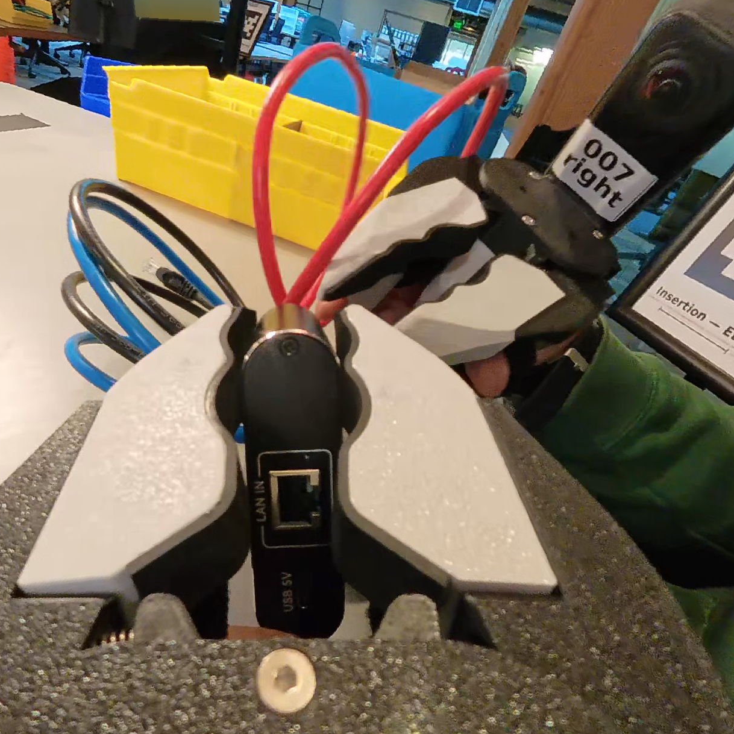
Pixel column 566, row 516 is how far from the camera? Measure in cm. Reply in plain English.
7.8 centimetres or so.
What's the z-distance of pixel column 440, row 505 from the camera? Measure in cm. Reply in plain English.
I'd say 7.6 centimetres.
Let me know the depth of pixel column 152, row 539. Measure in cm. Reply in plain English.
6.4 centimetres, roughly.
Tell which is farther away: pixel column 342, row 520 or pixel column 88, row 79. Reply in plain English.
Pixel column 88, row 79 sits farther back.
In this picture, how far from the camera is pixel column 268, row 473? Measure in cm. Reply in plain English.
Depth: 10.6 centimetres.
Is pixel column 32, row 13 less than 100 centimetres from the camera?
nope
